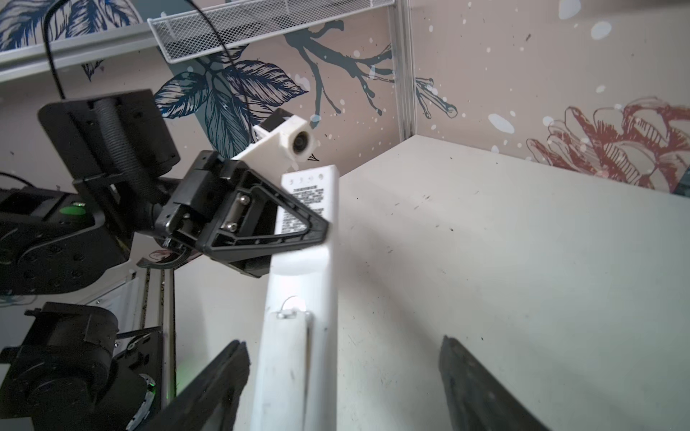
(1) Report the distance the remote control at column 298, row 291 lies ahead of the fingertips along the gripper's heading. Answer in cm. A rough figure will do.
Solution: 6
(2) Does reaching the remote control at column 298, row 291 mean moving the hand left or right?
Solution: left
